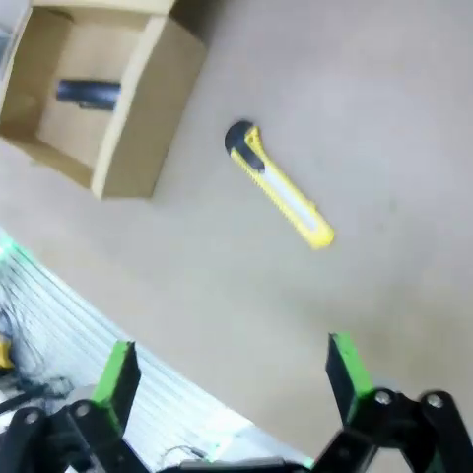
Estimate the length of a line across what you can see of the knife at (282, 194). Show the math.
Physical size ≈ 14.5 cm
Opposite edges: (232, 125), (321, 247)
Apparent size = √((321 − 232)² + (247 − 125)²) = 151 px
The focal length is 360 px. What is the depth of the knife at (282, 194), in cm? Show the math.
Distance = focal length × physical size ÷ apparent size = 360 × 14.5 ÷ 151 = 34.6 cm
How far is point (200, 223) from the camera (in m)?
0.373
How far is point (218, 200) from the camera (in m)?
0.361
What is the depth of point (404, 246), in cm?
28.7
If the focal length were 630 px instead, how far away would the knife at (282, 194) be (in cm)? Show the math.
Distance = focal length × physical size ÷ apparent size = 630 × 14.5 ÷ 151 = 60.5 cm
